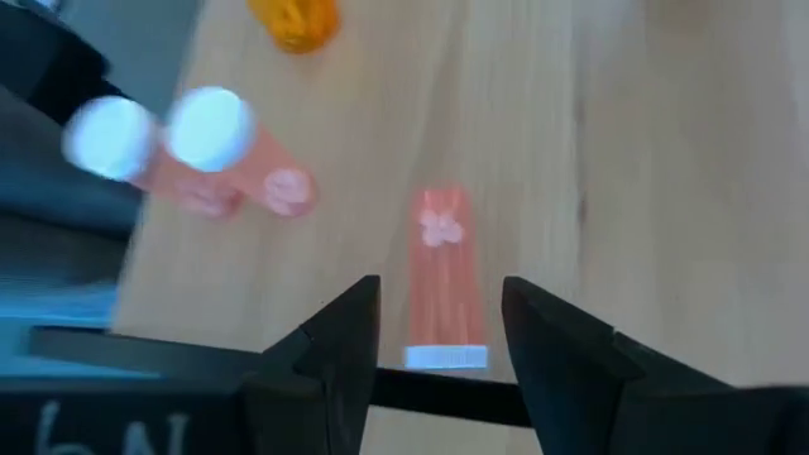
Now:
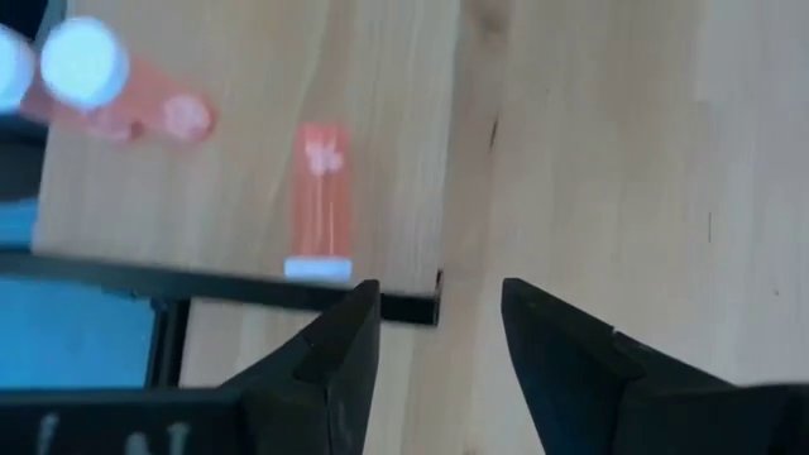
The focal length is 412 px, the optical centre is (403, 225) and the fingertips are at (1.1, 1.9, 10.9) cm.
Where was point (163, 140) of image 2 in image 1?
[259, 216]
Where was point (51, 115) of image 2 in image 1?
[151, 188]
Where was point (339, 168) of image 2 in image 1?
[459, 241]
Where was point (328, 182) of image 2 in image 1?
[448, 257]
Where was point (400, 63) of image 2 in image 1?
[518, 128]
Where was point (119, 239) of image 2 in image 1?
[199, 327]
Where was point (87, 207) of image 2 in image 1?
[171, 289]
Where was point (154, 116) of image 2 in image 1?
[258, 188]
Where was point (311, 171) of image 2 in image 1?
[428, 243]
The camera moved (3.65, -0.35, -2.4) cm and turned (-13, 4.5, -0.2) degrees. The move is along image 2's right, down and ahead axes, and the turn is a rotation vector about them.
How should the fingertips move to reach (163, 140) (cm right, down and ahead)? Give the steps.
In image 1: (259, 216)
Lens distortion: small
Without the rotation = (259, 216) rotated by (13, -4.5, 0.2) degrees = (216, 118)
Disparity in x = 216 - 163 = 53 px
Pixels from centre = 216 - 403 = -187 px
Depth = (focal length * move right - pixels from centre * move ahead) / disparity = (412 * 3.65 - (-187) * (-2.4)) / 53 = (1503.8 - 448.8) / 53 = 1055 / 53 = 19.9 cm
Right of the camera = (x - centre x) * depth / focal length = (163 - 403) * 19.9 / 412 = -11.6 cm
Down from the camera = (y - centre y) * depth / focal length = (140 - 225) * 19.9 / 412 = -4.1 cm
From the fingertips = (right, down, depth) - fingertips = (-11.6, -4.1, 19.9) - (1.1, 1.9, 10.9) = (-12.7, -6.0, 9.0) cm
Between the fingers? no
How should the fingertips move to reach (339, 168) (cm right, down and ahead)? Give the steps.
In image 1: (459, 241)
Lens distortion: small
Without the rotation = (459, 241) rotated by (13, -4.5, 0.2) degrees = (427, 147)
Disparity in x = 427 - 339 = 88 px
Pixels from centre = 427 - 403 = 24 px
Depth = (focal length * move right - pixels from centre * move ahead) / disparity = (412 * 3.65 - 24 * (-2.4)) / 88 = (1503.8 - (-57.6)) / 88 = 1561.4 / 88 = 17.7 cm
Right of the camera = (x - centre x) * depth / focal length = (339 - 403) * 17.7 / 412 = -2.7 cm
Down from the camera = (y - centre y) * depth / focal length = (168 - 225) * 17.7 / 412 = -2.4 cm
From the fingertips = (right, down, depth) - fingertips = (-2.7, -2.4, 17.7) - (1.1, 1.9, 10.9) = (-3.8, -4.3, 6.8) cm
Between the fingers? no
